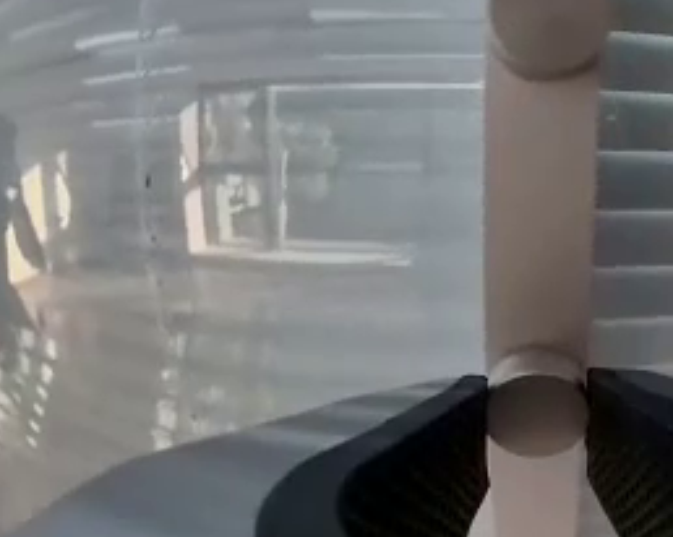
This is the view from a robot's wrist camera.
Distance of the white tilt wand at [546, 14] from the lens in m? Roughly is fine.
0.07
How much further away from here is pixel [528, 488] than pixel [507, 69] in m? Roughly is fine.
0.03
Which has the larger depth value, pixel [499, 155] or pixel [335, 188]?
pixel [335, 188]
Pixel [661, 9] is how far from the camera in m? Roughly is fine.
0.08
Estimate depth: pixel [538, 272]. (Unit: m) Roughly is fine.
0.09
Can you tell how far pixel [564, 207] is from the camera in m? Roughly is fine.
0.09
